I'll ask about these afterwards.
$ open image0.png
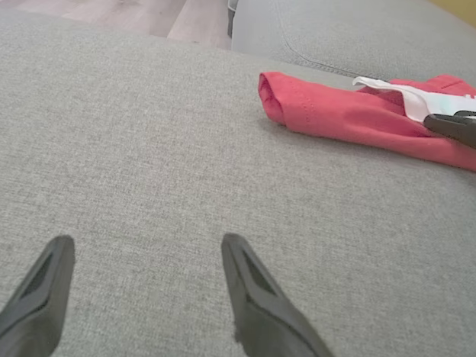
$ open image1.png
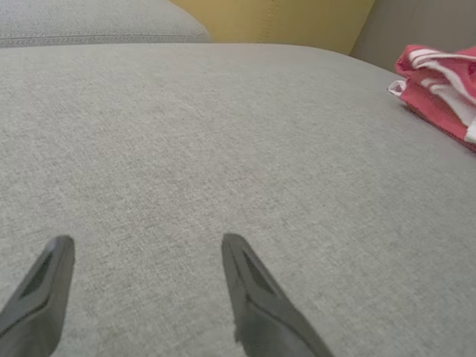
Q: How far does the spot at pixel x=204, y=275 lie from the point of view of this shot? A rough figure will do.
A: Roughly 14 cm.
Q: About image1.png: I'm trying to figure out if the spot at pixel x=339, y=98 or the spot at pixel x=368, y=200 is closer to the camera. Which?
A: The spot at pixel x=368, y=200.
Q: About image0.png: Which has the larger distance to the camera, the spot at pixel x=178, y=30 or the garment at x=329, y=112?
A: The spot at pixel x=178, y=30.
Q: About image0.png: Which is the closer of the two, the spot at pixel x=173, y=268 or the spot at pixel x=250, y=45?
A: The spot at pixel x=173, y=268.
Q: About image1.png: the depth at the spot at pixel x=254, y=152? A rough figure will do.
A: Roughly 22 cm.
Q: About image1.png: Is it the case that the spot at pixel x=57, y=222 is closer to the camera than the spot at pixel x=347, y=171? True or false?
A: True.
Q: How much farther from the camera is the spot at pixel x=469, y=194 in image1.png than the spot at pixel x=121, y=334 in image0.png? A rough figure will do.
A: 15 cm.
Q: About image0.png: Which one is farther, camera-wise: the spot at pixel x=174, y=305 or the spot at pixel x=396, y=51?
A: The spot at pixel x=396, y=51.
